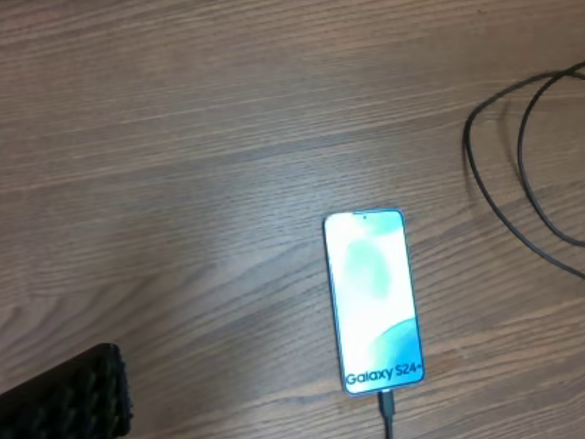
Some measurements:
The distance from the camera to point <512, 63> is 0.48 m.
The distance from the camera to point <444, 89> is 0.46 m.
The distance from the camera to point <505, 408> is 0.43 m.
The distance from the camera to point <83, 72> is 0.42 m.
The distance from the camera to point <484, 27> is 0.48 m.
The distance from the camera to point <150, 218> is 0.41 m.
